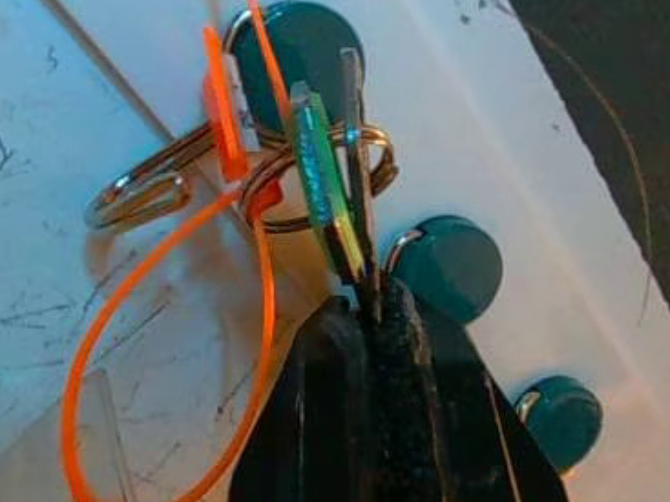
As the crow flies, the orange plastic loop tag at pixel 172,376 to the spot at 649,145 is 10.8cm.
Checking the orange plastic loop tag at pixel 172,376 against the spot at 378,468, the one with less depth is the spot at 378,468.
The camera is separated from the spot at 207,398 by 14.1cm.
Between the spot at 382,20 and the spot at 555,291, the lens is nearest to the spot at 382,20.
